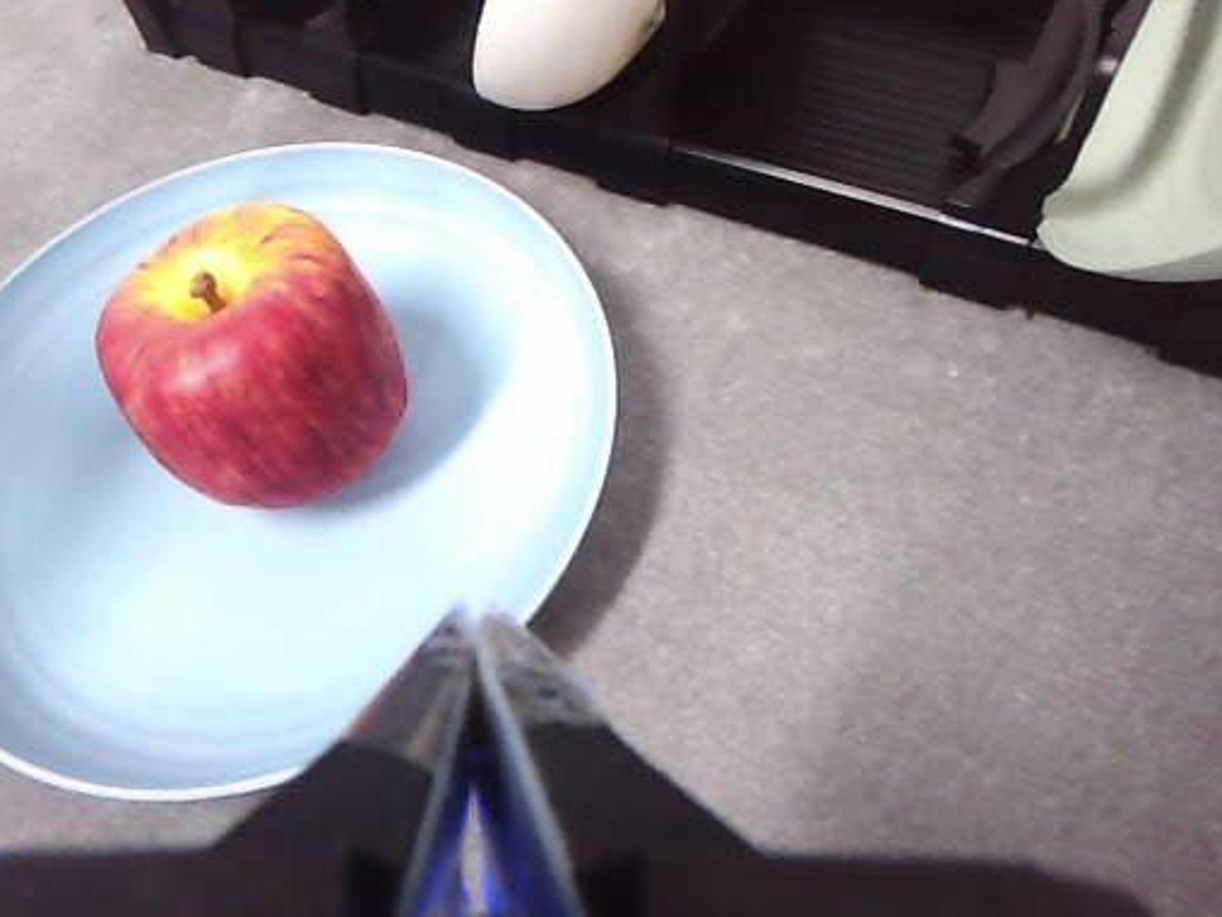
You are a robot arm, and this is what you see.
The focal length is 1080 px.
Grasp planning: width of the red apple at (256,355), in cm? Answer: About 6.4 centimetres across.
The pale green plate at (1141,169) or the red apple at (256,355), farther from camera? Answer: the pale green plate
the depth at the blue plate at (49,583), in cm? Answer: I'd estimate 28.9 centimetres.
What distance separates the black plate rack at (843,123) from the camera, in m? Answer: Roughly 0.328 metres.
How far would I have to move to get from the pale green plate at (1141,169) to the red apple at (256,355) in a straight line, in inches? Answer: approx 9.1 inches
